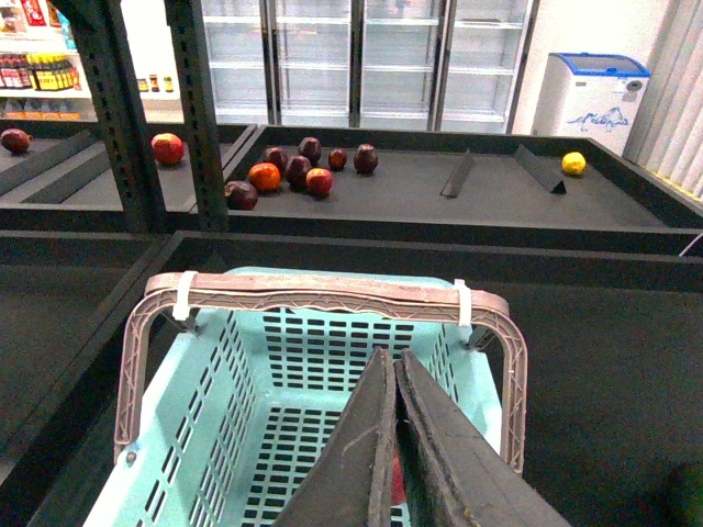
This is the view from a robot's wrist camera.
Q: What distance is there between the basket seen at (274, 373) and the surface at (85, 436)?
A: 243mm
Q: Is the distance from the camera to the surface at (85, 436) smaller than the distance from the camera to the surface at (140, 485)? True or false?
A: false
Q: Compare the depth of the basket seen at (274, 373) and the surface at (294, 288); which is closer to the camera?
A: the surface at (294, 288)
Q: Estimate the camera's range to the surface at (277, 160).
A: 1303mm
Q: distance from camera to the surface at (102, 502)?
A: 290mm
